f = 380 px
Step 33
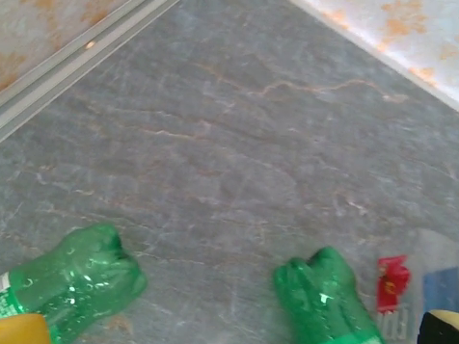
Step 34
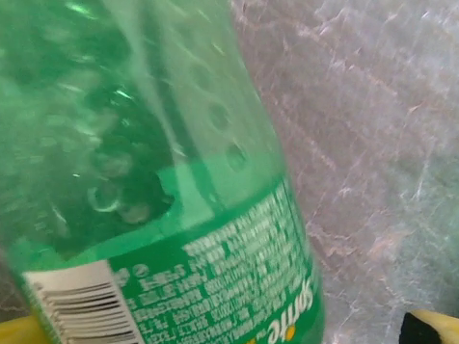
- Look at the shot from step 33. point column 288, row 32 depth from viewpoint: 47.2 cm.
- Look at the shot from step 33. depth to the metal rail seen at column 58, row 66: 38.8 cm.
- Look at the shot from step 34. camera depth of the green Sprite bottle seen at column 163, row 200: 6.3 cm.
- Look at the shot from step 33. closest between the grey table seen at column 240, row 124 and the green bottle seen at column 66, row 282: The green bottle.
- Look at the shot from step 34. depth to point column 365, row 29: 15.9 cm.
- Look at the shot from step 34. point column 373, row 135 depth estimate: 15.7 cm.
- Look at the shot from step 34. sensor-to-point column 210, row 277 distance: 6.6 cm.
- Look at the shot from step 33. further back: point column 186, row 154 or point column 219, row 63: Point column 219, row 63.
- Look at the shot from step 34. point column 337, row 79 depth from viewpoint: 15.0 cm.
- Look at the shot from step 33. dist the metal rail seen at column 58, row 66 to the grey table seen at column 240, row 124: 19.4 cm.
